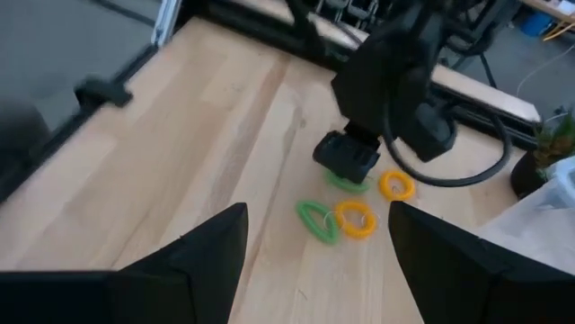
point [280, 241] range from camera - 310 millimetres
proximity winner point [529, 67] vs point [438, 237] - point [438, 237]
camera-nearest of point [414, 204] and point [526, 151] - point [414, 204]
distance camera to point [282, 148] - 384 millimetres
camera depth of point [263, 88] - 437 millimetres
